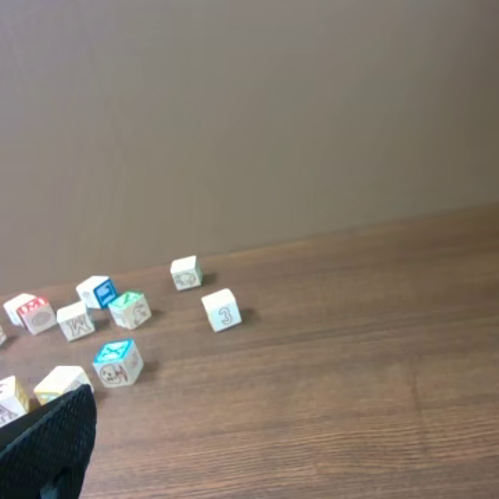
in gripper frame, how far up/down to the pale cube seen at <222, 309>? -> down: 17.4 centimeters
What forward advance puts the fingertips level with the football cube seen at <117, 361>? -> 24.8 centimeters
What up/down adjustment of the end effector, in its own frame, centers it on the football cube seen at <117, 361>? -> down: 18.6 centimeters
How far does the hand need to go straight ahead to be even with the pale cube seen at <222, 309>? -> 31.5 centimeters
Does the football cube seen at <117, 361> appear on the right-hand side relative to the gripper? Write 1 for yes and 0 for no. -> 0
